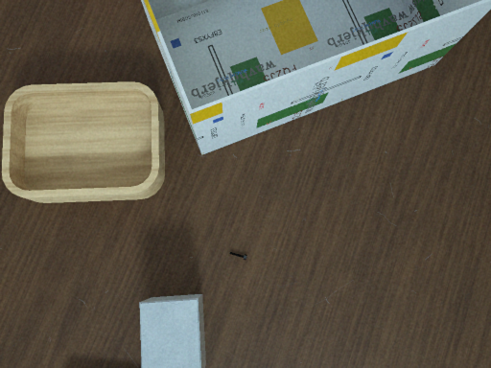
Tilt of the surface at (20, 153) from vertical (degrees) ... 1
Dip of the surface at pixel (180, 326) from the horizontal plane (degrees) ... 0
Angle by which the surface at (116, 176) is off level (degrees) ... 0
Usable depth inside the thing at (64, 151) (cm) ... 3.2
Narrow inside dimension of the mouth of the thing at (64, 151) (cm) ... 9.2
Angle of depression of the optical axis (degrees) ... 80
